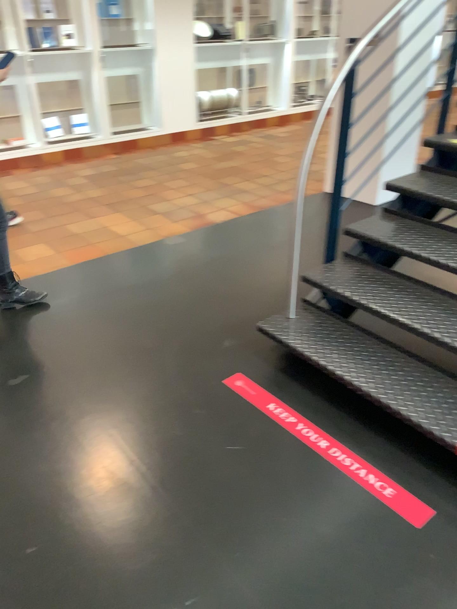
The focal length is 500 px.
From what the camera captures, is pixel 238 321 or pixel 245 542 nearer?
pixel 245 542

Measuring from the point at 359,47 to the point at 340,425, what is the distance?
5.02 ft

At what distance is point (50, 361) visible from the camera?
2.45 m

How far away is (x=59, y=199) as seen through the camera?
4.58 metres

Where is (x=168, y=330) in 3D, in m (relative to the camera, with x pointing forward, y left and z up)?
(2.70, 0.31, -0.18)

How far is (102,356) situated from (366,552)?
4.86 feet

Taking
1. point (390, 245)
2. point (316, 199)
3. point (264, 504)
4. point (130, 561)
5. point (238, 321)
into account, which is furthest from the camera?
point (316, 199)

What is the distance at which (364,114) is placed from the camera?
4.11 metres

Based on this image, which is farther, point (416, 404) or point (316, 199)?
point (316, 199)

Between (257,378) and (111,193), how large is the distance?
3.05m

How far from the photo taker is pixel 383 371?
2070mm

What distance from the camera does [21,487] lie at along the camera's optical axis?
70.1 inches

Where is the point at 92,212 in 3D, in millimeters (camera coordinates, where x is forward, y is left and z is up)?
(4332, 1155, 739)

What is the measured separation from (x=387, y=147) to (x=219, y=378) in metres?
2.77

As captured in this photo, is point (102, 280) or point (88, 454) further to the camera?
point (102, 280)

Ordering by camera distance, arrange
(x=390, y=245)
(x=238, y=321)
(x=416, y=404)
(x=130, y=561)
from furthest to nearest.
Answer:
(x=238, y=321)
(x=390, y=245)
(x=416, y=404)
(x=130, y=561)

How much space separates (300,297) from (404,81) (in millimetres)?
2402

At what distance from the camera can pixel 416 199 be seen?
2.67 meters

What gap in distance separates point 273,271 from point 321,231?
2.31ft

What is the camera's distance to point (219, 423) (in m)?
2.07

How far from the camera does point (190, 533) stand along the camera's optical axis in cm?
162

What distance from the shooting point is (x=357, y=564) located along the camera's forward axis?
1.53 metres

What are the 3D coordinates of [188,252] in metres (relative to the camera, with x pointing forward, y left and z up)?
(3.62, 0.28, 0.33)
